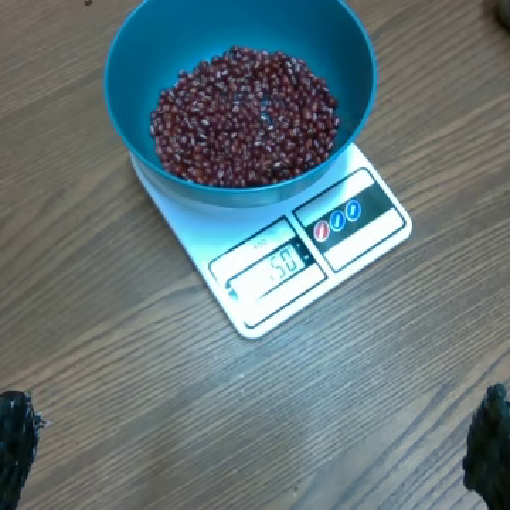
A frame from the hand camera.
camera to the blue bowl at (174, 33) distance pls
Approximately 330 millimetres
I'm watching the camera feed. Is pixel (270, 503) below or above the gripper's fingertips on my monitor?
Below
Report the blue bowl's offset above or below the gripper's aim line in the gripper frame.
71 millimetres up
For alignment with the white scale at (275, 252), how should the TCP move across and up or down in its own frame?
12 millimetres right / 72 millimetres down
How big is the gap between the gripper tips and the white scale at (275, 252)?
Approximately 240 millimetres
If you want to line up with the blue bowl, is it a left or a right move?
Left
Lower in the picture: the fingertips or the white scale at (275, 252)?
The fingertips
